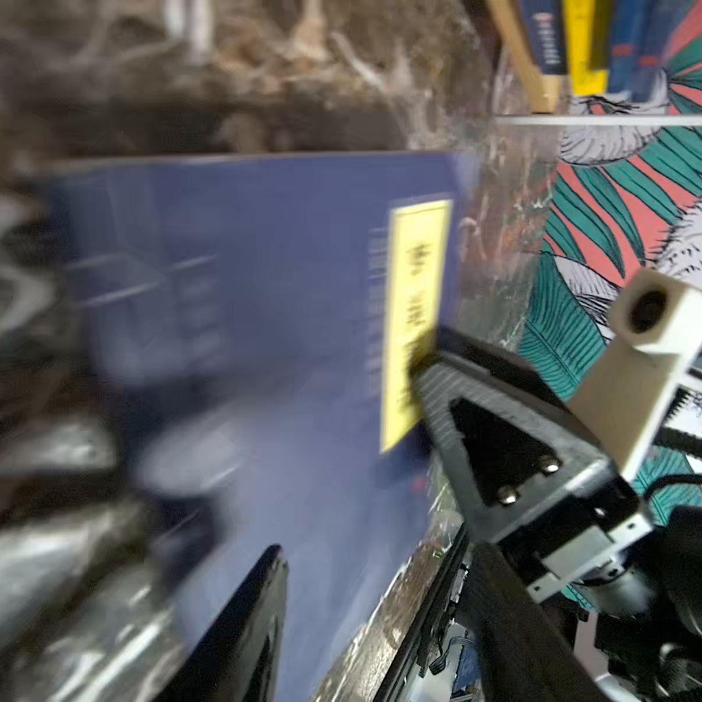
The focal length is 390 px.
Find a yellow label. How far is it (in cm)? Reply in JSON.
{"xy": [420, 223], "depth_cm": 15.7}
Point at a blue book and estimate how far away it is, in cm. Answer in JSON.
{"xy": [244, 444], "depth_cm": 10.7}
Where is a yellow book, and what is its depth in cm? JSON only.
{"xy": [584, 30], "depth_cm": 12.4}
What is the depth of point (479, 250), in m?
0.29
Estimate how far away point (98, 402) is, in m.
0.07
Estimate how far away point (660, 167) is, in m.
0.59
